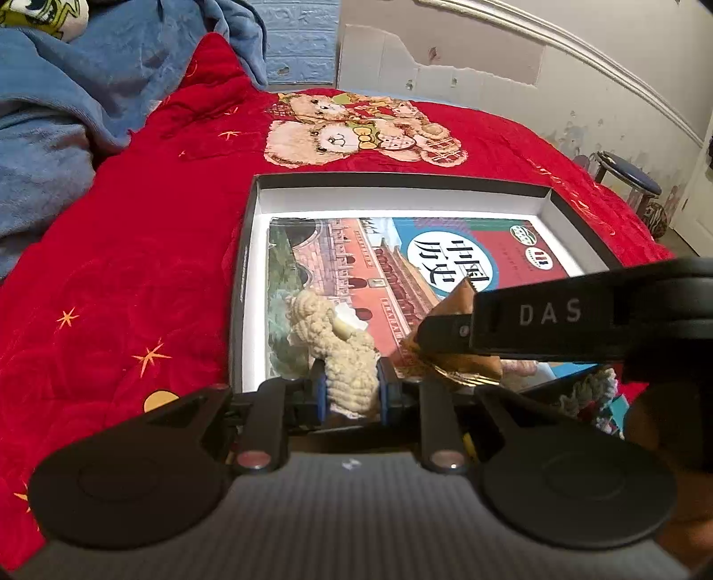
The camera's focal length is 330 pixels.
distance from camera to the cream knitted plush toy @ x=332, y=339? Answer in cm.

14.7 centimetres, roughly.

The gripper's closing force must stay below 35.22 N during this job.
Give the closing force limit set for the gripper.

Below 35.22 N

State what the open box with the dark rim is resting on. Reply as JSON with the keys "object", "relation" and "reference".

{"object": "open box with dark rim", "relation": "on", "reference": "red blanket"}

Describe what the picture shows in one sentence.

A black gripper holds a cream knotted object in front of an open box with a colourful Chinese-text cover inside, set on a red blanket with gold stars and a teddy bear design.

Along the viewing direction, how far away is the surface at x=203, y=371? Answer in cm.

17.6 centimetres, roughly.

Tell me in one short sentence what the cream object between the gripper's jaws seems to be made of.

It seems to be made of thick, soft yarn or cord.

